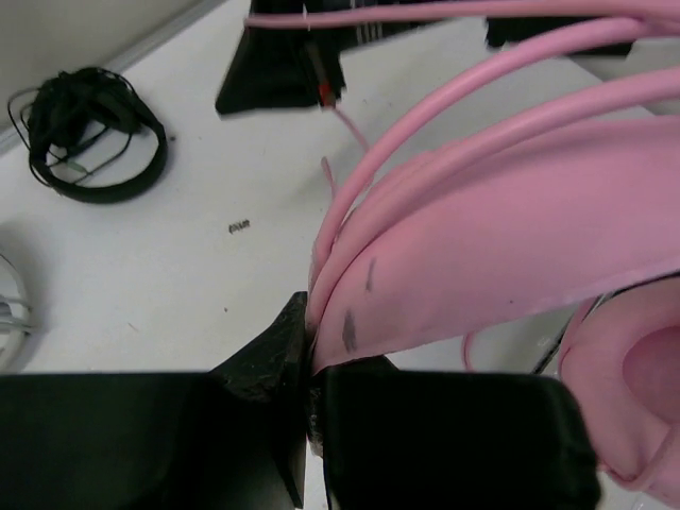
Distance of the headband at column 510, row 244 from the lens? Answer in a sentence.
The headband at column 510, row 244 sits about 0.077 metres away.

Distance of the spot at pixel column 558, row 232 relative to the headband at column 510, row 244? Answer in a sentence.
They're about 0.008 metres apart.

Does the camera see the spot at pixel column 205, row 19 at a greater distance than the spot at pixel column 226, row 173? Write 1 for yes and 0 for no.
1

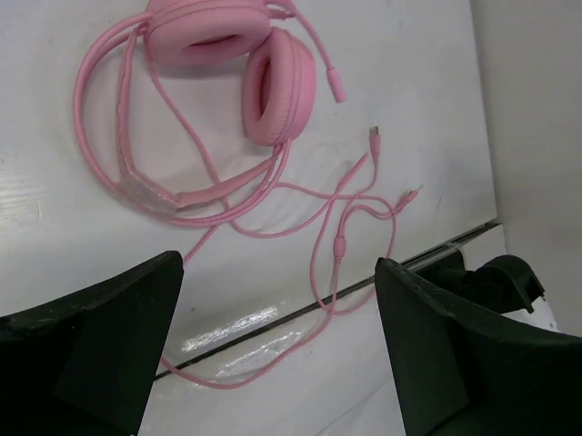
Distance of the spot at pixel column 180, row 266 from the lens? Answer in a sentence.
The spot at pixel column 180, row 266 sits about 0.152 metres away.

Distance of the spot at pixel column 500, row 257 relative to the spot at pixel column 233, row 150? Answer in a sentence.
They're about 0.398 metres apart.

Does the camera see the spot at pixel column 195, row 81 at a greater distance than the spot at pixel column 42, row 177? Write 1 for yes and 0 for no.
1

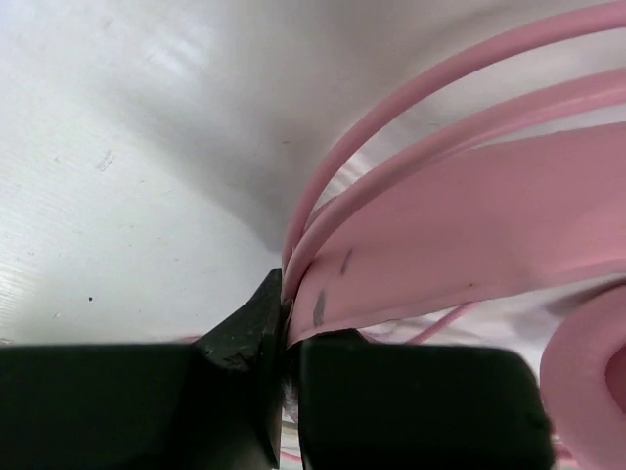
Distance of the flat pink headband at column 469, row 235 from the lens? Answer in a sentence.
The flat pink headband at column 469, row 235 sits about 0.082 metres away.

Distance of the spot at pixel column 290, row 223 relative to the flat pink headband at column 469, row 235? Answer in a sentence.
They're about 0.075 metres apart.

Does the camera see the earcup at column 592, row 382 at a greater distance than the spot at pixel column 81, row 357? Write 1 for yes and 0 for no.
1

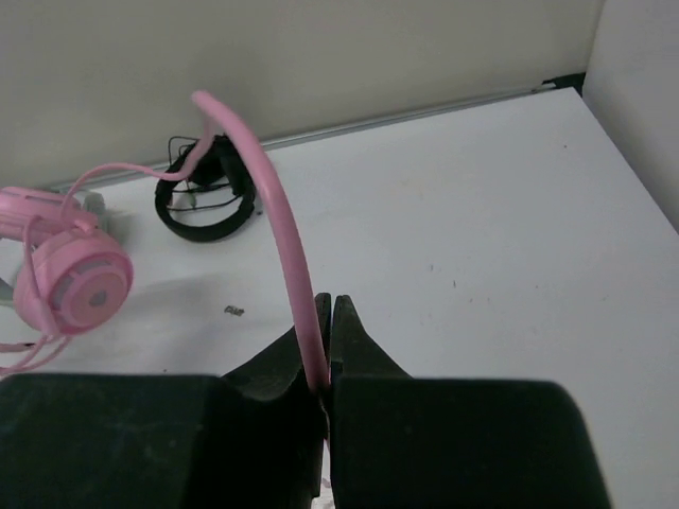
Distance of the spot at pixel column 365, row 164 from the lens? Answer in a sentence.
The spot at pixel column 365, row 164 sits about 0.659 metres away.

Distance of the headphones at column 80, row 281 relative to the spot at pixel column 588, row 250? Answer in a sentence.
They're about 0.543 metres apart.

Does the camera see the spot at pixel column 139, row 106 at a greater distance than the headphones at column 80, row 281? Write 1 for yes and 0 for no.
1

